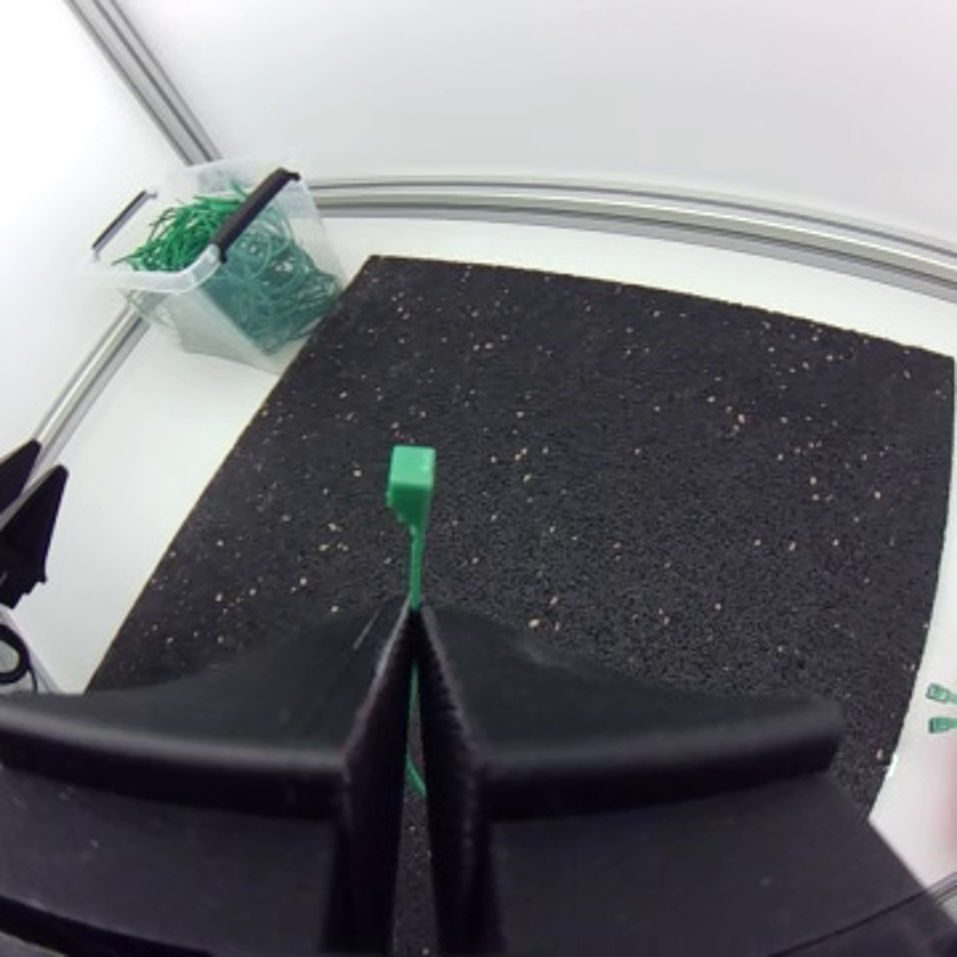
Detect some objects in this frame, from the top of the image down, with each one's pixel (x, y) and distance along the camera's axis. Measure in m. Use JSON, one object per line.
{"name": "clear plastic container", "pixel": [272, 275], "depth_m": 0.575}
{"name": "black rubber mat", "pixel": [681, 490], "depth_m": 0.386}

